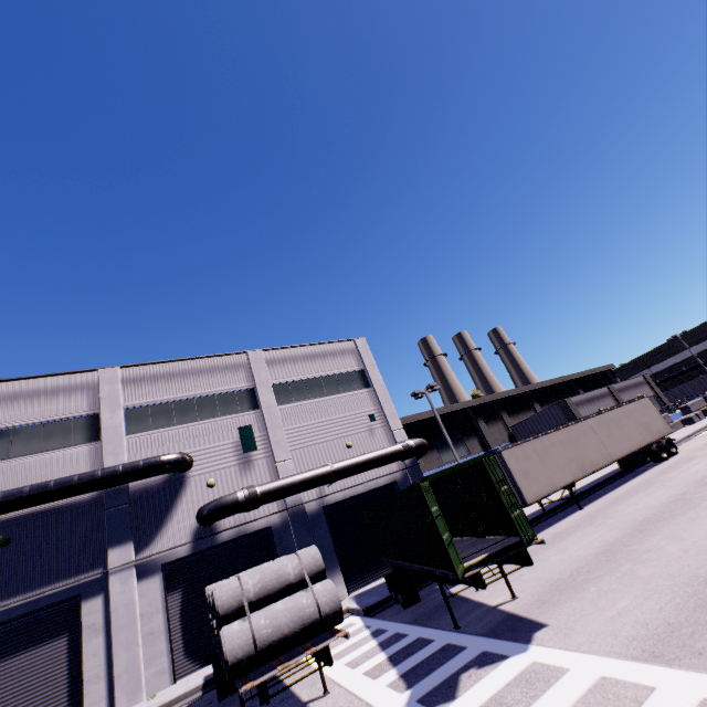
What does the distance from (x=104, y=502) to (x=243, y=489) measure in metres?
6.21

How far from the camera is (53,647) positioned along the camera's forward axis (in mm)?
13828

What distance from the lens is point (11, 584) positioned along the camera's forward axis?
46.3 feet

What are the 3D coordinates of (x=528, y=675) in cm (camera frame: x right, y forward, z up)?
(304, 614, -559)

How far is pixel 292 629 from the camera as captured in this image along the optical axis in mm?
6906

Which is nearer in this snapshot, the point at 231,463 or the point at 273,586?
the point at 273,586

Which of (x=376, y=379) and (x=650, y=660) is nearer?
(x=650, y=660)

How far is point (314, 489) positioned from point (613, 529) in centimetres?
1386

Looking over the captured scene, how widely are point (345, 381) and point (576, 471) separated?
570 inches

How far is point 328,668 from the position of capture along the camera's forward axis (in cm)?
1012

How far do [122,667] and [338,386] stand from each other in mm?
16732

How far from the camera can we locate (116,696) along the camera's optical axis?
13414mm

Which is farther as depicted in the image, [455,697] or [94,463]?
[94,463]

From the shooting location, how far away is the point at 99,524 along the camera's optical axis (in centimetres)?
1605

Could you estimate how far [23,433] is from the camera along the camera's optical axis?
666 inches

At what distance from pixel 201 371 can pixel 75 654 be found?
13.3 m

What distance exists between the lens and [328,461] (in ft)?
70.1

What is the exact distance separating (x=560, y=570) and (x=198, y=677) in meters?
14.1

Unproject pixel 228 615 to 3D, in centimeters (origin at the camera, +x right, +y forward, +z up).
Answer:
(-250, 704, -523)

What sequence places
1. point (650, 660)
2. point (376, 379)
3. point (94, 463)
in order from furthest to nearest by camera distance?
1. point (376, 379)
2. point (94, 463)
3. point (650, 660)

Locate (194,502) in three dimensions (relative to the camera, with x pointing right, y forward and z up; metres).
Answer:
(-7.98, 17.80, -7.48)

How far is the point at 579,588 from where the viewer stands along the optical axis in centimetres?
880

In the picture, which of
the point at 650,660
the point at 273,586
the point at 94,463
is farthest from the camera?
the point at 94,463
